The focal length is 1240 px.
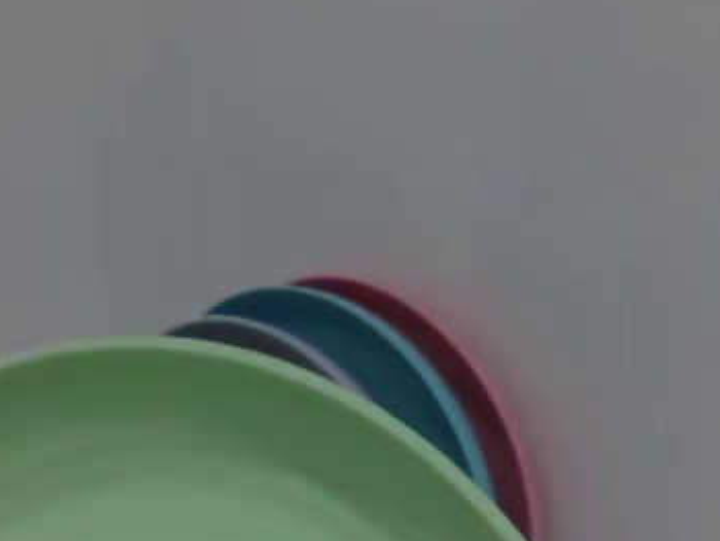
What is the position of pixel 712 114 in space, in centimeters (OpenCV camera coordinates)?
(11.9, -5.3, 42.5)

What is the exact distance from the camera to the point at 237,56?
548 mm

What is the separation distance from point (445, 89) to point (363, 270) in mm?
87

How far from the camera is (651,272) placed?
45.2 centimetres

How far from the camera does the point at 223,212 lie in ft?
1.863

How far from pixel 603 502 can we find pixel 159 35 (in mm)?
288

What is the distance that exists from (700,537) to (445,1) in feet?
0.731

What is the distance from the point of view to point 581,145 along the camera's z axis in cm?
45.7

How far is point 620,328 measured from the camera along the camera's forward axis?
0.464 metres

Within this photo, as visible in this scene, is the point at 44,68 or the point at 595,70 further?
the point at 44,68

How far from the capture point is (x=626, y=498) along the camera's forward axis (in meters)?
0.479

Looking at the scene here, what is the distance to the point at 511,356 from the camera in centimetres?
49.5

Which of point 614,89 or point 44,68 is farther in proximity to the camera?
point 44,68

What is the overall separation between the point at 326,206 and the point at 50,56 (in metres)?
0.184

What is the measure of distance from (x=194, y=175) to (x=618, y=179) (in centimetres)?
20.9

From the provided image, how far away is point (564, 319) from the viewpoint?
0.478 metres

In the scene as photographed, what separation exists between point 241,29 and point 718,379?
25.0 centimetres

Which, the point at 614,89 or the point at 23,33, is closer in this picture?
the point at 614,89

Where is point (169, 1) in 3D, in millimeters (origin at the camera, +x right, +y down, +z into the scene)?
(-87, -123, 569)

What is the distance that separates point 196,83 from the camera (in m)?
0.566

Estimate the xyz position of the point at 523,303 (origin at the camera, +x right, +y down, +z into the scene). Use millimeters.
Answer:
(64, 13, 487)
